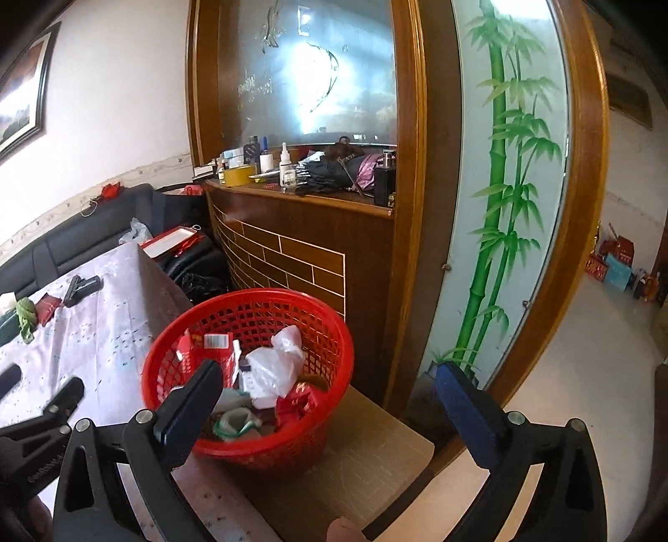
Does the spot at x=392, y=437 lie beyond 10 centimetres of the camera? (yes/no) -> yes
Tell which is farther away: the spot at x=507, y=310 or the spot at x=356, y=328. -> the spot at x=356, y=328
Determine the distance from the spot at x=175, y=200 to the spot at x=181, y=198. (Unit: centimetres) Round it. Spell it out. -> three centimetres
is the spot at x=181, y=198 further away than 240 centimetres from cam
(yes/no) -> no
